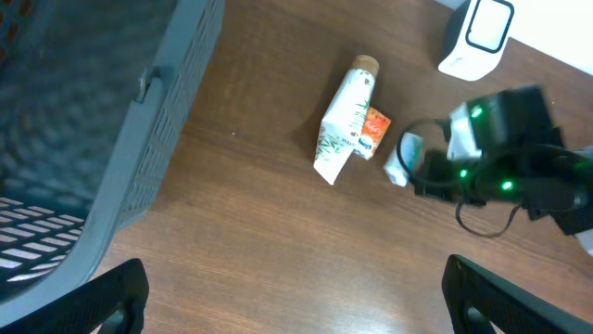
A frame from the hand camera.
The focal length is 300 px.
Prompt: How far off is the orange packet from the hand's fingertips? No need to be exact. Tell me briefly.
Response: Close to 44 centimeters.

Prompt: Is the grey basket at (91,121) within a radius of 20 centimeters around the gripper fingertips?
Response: no

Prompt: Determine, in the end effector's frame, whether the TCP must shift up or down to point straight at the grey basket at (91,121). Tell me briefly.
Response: It's down.

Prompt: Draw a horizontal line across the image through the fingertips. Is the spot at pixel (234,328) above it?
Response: No.

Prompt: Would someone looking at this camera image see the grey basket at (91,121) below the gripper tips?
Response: No.

